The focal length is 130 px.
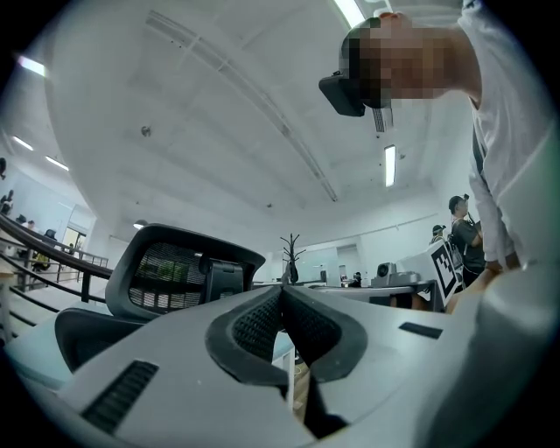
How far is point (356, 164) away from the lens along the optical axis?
3742mm

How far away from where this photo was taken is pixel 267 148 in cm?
354.6

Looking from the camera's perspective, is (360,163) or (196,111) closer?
(196,111)

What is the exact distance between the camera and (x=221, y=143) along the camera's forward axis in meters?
3.31

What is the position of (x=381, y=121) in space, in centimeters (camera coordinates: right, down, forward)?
(198.6, -200.3, 181.0)

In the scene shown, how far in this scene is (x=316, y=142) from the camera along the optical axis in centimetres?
320.5

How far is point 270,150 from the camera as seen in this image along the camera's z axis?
11.801 feet

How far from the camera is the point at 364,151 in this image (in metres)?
3.25

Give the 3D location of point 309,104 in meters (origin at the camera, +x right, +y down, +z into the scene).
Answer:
(0.641, -2.648, 2.319)

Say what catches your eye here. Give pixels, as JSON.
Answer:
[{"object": "office chair", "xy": [188, 266]}]

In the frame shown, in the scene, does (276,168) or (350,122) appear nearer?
(350,122)

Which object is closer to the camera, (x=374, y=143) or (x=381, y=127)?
(x=381, y=127)

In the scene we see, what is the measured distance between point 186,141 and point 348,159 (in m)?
4.93

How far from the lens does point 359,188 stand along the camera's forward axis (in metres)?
4.72

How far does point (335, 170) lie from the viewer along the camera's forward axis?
4.08m

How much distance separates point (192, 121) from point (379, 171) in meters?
5.96

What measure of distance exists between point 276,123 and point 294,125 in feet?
1.46

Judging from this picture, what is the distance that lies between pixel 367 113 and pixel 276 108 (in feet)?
6.97
